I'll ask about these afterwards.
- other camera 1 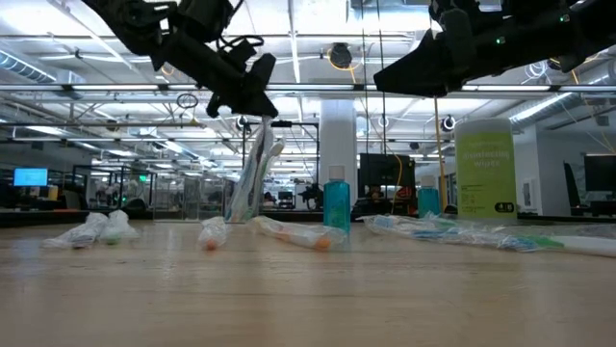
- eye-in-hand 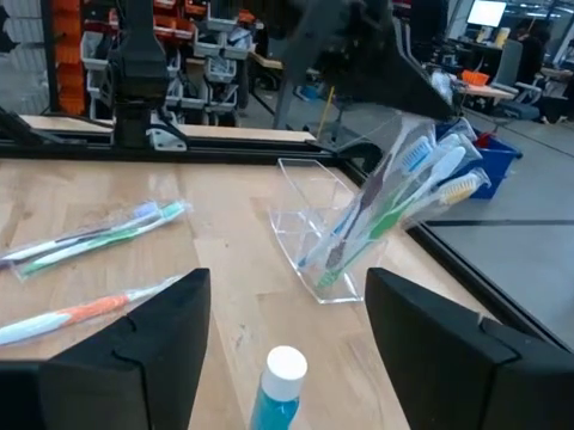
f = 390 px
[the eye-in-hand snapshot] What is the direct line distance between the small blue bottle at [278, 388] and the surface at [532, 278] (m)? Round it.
Best guess: 2.4m.

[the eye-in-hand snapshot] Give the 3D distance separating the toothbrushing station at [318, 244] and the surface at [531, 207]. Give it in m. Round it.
Roughly 3.3m in a straight line.

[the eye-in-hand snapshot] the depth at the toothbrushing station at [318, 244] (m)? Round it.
Estimated at 0.4m.

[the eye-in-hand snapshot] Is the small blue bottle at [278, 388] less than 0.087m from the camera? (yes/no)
no

